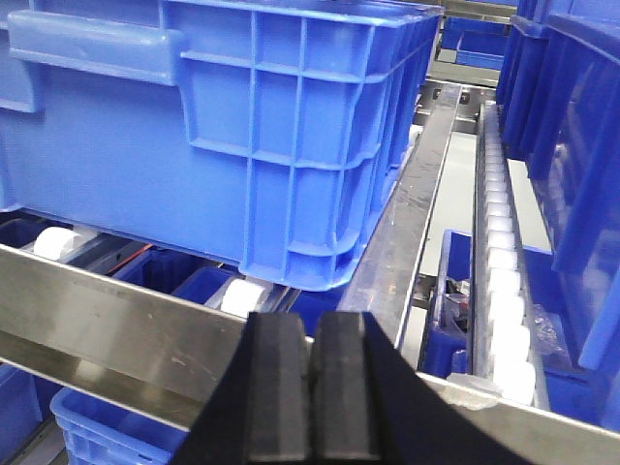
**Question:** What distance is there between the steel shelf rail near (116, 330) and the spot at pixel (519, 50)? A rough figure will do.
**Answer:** 612 mm.

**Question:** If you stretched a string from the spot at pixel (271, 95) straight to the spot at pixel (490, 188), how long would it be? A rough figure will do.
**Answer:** 362 mm.

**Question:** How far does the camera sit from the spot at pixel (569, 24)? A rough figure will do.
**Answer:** 418 mm.

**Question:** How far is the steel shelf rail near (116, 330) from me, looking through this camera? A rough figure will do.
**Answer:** 269 mm.

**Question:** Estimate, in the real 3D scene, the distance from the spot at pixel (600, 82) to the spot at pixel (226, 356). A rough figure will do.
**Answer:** 312 mm.

